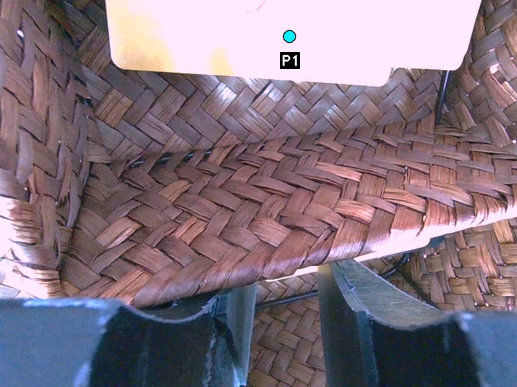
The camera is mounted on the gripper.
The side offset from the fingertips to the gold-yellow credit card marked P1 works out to 0.1 cm right.
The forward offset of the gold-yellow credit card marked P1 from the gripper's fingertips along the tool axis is 2.6 cm.
